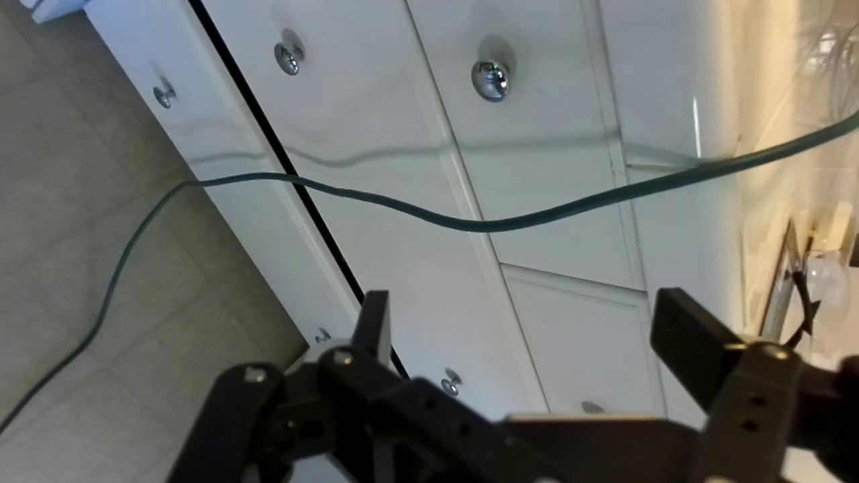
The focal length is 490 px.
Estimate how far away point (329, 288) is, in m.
0.753
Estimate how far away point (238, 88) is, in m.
0.580
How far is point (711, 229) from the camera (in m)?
0.314
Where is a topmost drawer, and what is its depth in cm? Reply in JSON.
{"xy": [532, 138], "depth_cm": 36.5}
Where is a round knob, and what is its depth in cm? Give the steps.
Position in the image: (490, 74)
Opposite edges: (490, 60), (490, 101)
Size in the image = 101 - 60 = 41 px
Real size ≈ 3.0 cm
Distance = focal length × real size / size in the image = 490 × 3.0 / 41 = 35.9 cm
